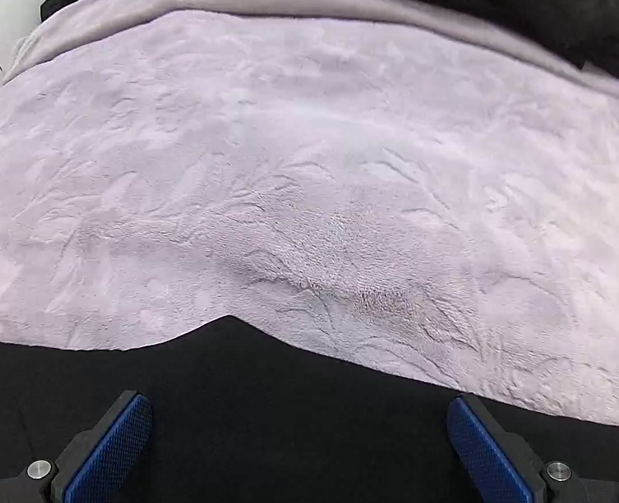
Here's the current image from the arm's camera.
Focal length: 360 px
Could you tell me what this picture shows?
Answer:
A pale lilac plush fabric with an embossed leafy pattern lies next to black fabric, with two blue-padded gripper fingers at the bottom edge.
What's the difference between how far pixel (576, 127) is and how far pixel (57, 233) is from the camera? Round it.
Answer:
4 cm
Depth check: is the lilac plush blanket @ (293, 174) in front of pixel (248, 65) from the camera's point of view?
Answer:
yes
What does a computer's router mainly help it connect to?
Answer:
A network or the internet
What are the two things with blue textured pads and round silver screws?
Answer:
Gripper fingers
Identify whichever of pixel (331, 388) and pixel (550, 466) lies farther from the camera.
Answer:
pixel (331, 388)
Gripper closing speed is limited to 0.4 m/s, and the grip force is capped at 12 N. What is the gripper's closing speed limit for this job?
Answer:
The gripper's closing speed is limited to 0.4 m/s.
